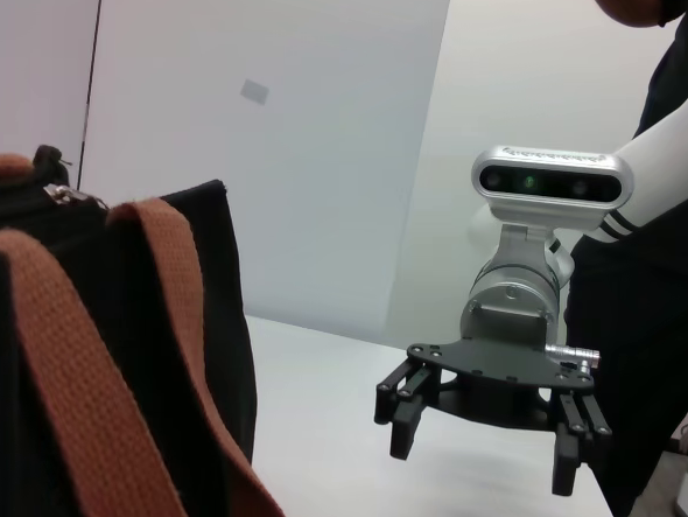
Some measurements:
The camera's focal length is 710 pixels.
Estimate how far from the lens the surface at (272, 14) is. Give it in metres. About 0.853 m.
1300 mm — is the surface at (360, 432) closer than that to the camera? Yes.
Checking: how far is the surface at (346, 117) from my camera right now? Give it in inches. About 34.8 in.
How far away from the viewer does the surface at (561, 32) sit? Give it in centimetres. About 192.5 cm.
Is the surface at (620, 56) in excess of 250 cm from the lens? No.
